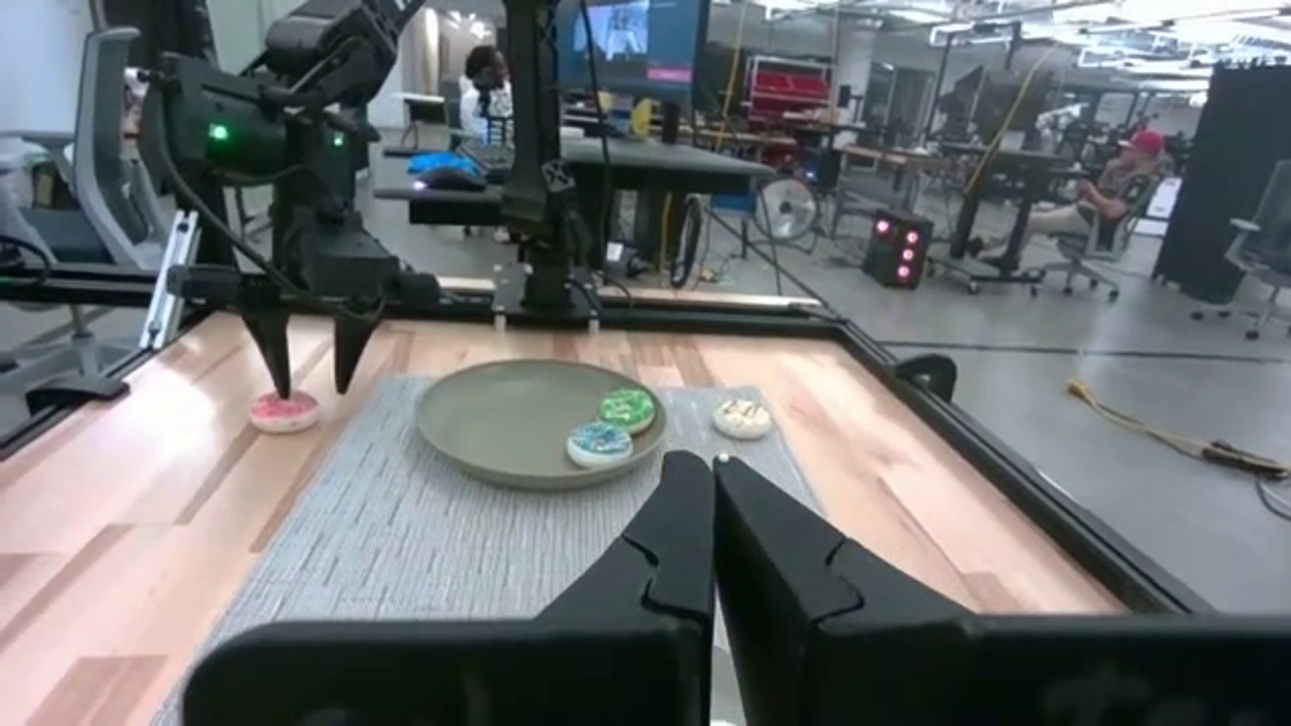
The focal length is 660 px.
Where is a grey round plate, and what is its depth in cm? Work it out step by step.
Pixel: (499, 412)
Edge pixels: (418, 424), (664, 424)
Apparent span = 664 − 418 = 246 px
Actual span ≈ 19.3 cm
Depth = focal length × actual span / apparent span = 660 × 19.3 / 246 = 51.8 cm
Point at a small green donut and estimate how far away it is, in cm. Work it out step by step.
Pixel: (630, 404)
Edge pixels: (600, 411), (654, 411)
Apparent span = 654 − 600 = 54 px
Actual span ≈ 4.5 cm
Depth = focal length × actual span / apparent span = 660 × 4.5 / 54 = 55.0 cm
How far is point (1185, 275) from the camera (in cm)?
428.1
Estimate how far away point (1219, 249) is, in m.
4.168
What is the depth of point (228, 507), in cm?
40.9
